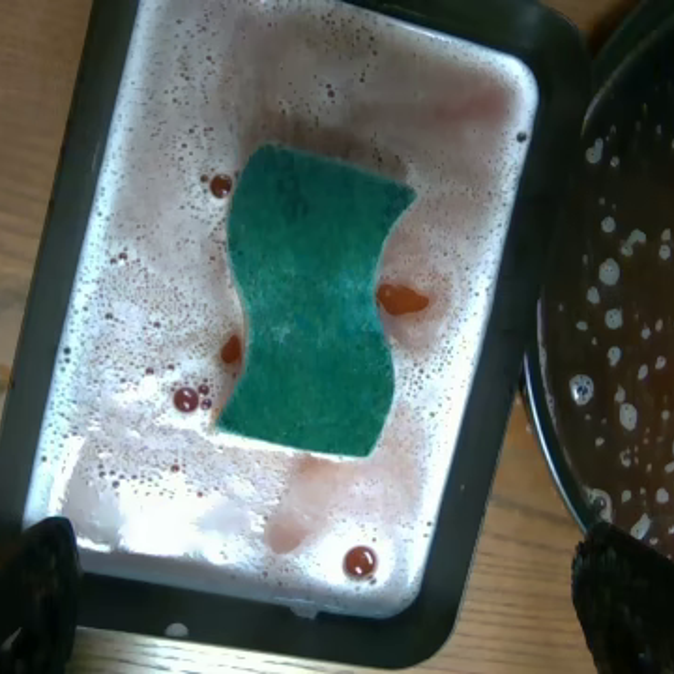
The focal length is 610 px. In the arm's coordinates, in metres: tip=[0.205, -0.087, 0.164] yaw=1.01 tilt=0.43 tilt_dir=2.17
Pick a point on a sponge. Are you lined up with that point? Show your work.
Sponge: at (317, 208)
Where the gripper would land: (256, 398)
Gap right in the picture ≈ 0.022 m
Gap up in the picture ≈ 0.074 m
Picture right, in the arm's axes = (cos(yaw), sin(yaw)) = (cos(1.01), sin(1.01)) = (0.532, 0.847)
Picture up, in the arm's axes = (-sin(yaw), cos(yaw)) = (-0.847, 0.532)
Move = gap right × picture right + gap up × picture up = 0.022 × (0.532, 0.847) + 0.074 × (-0.847, 0.532) = (-0.051, 0.058) m
Target = tip + move = (0.205, -0.087) + (-0.051, 0.058) = (0.154, -0.029) m
Length of the move = √((-0.051)² + 0.058²) = 0.077 m
Lined up (within 0.02 m)? 0.077 ≥ 0.02, so no
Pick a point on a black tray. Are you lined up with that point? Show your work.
Black tray: at (133, 607)
Where the gripper would land: (256, 398)
Gap right in the picture ≈ -0.049 m
Gap up in the picture ≈ -0.086 m
Picture right, in the arm's axes = (cos(yaw), sin(yaw)) = (cos(1.01), sin(1.01)) = (0.532, 0.847)
Picture up, in the arm's axes = (-sin(yaw), cos(yaw)) = (-0.847, 0.532)
Move = gap right × picture right + gap up × picture up = -0.049 × (0.532, 0.847) + (-0.086) × (-0.847, 0.532) = (0.047, -0.087) m
Target = tip + move = (0.205, -0.087) + (0.047, -0.087) = (0.252, -0.174) m
Length of the move = √(0.047² + (-0.087)²) = 0.099 m
Lined up (within 0.02 m)? 0.099 ≥ 0.02, so no
